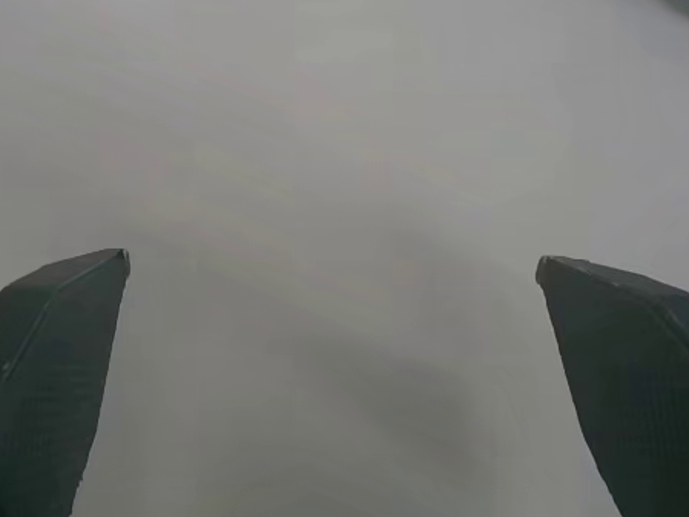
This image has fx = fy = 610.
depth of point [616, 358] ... 7.9 cm
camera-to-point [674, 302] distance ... 7.4 cm
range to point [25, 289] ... 6.9 cm
